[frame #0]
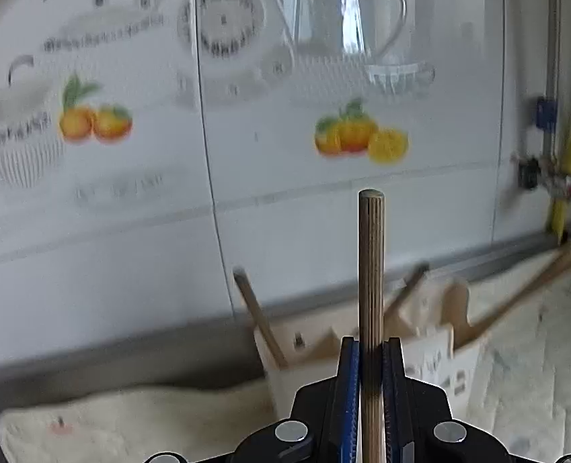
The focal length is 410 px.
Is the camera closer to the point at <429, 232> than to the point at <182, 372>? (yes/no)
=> No.
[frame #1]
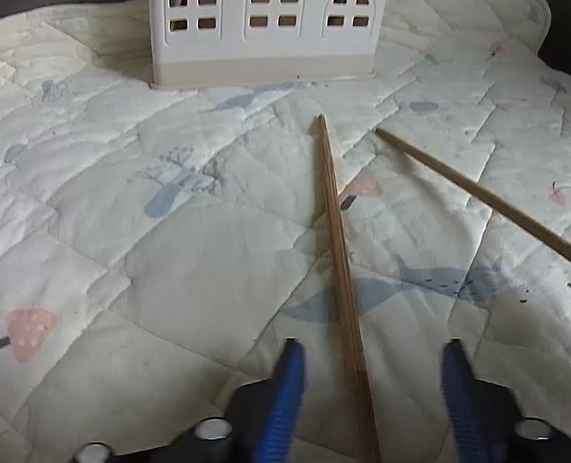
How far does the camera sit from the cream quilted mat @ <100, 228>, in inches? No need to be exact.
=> 8
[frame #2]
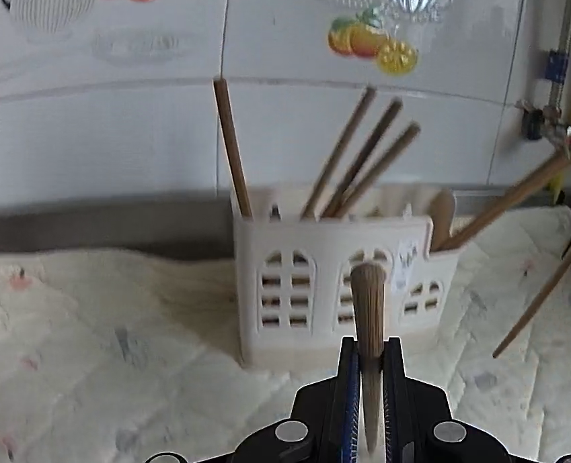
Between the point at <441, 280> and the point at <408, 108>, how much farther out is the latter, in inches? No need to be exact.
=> 3
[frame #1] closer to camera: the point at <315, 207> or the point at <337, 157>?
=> point at <315, 207>
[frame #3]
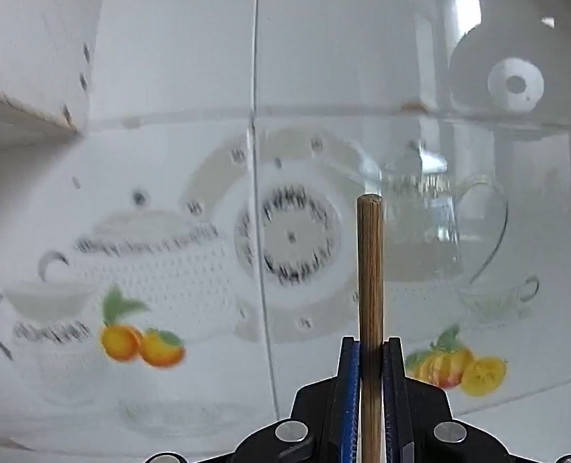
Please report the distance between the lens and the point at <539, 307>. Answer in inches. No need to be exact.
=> 12
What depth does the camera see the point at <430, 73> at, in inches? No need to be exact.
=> 11
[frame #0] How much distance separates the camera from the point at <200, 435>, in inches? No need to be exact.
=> 15
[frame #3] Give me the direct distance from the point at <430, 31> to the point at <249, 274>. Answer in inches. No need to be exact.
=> 9
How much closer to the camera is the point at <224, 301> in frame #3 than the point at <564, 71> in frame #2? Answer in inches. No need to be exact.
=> 4
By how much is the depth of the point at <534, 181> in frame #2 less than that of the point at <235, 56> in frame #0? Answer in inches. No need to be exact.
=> 2
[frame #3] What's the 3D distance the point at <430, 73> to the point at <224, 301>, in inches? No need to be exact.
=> 9
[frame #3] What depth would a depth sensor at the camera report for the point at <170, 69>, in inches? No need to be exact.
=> 11
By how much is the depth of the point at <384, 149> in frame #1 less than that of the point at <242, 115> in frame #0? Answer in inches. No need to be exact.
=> 4
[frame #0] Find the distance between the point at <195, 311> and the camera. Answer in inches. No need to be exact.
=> 16
